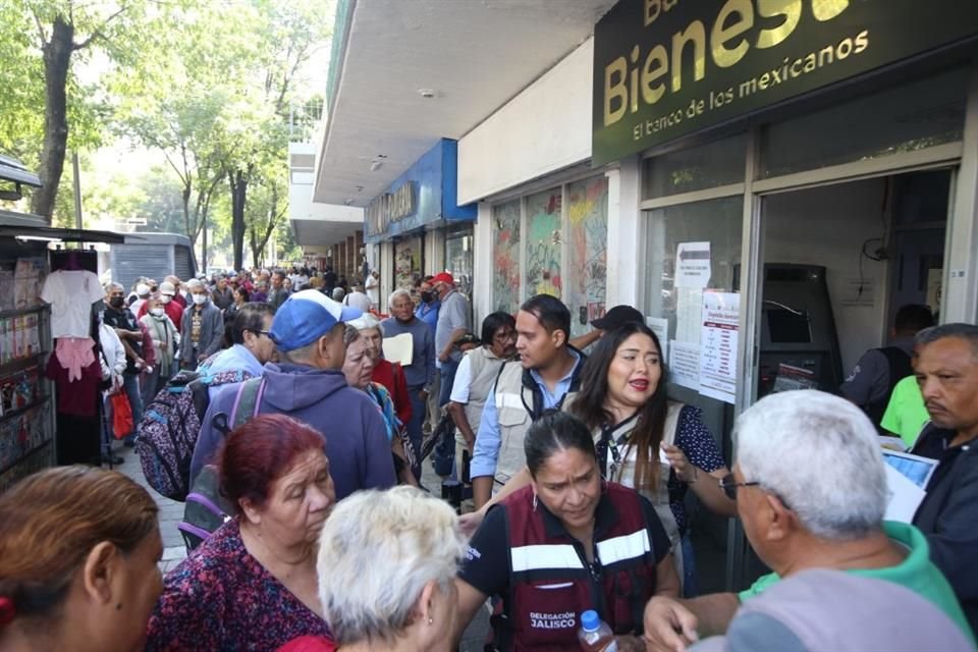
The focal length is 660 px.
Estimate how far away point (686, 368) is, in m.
4.359
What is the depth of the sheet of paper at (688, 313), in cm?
434.4
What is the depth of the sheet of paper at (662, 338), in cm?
468.0
